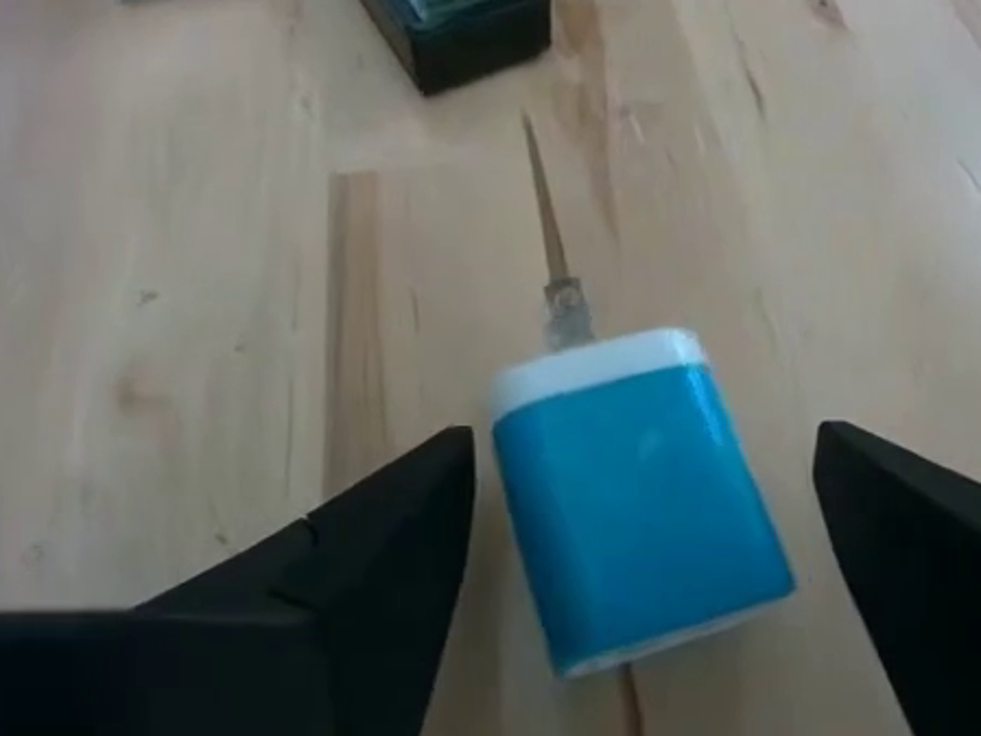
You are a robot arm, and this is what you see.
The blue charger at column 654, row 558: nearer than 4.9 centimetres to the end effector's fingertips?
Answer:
Yes.
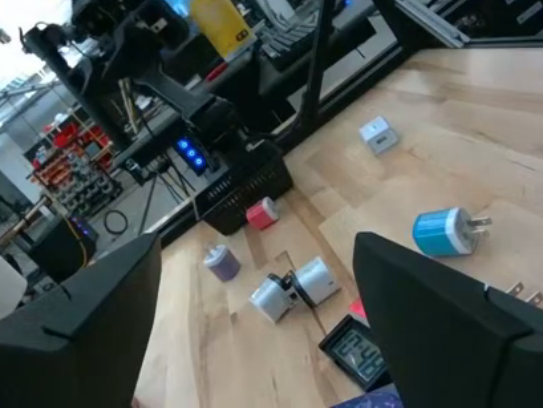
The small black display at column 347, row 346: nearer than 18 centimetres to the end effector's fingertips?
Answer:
No.
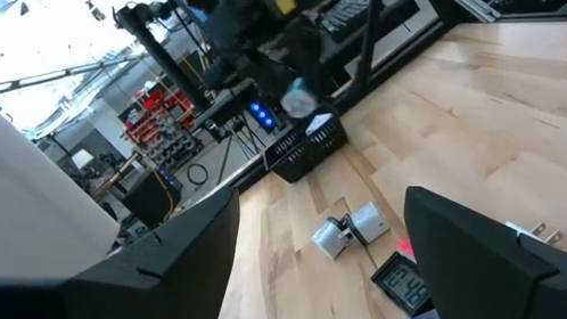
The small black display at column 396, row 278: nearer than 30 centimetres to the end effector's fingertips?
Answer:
Yes.
